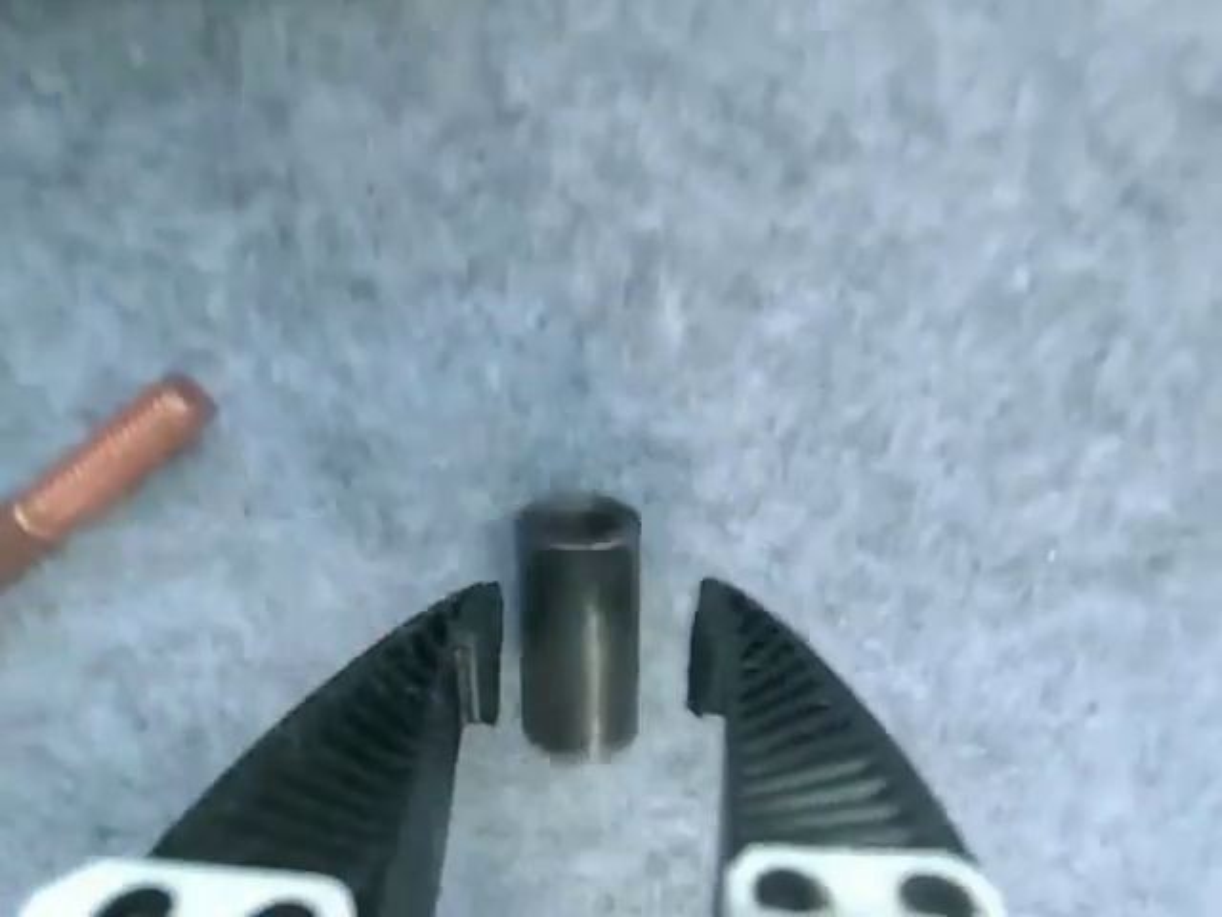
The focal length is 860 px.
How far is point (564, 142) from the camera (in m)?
0.116
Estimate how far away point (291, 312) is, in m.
0.126
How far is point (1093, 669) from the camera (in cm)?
14.0
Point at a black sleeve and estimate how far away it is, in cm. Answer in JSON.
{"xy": [579, 554], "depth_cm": 10.8}
